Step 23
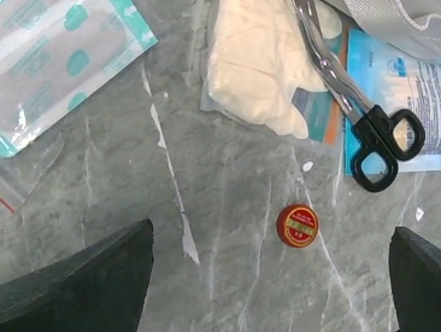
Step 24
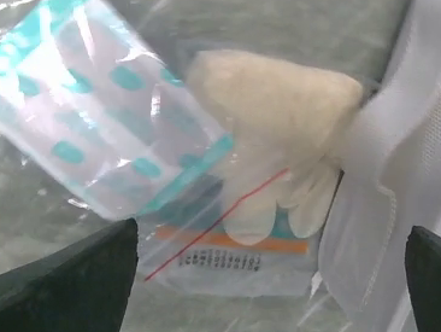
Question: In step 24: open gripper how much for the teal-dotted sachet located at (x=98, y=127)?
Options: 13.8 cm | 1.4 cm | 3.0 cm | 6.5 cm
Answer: 6.5 cm

